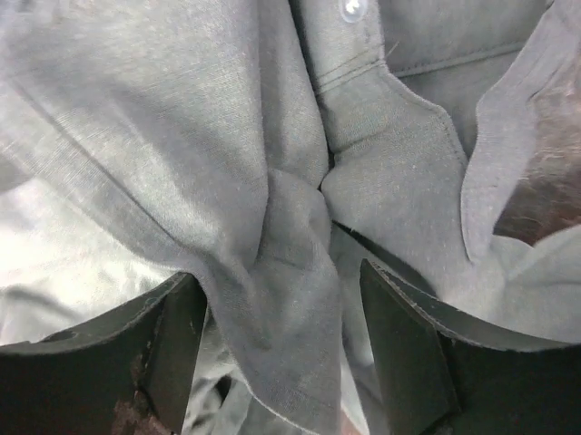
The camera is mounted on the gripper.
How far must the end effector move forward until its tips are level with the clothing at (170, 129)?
Around 0.024 m forward.
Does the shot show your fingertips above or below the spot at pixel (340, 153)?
The fingertips appear below the spot at pixel (340, 153) in the shot.
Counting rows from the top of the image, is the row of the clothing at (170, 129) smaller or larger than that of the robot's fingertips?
The row number is smaller for the clothing at (170, 129).
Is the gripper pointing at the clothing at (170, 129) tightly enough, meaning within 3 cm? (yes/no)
No
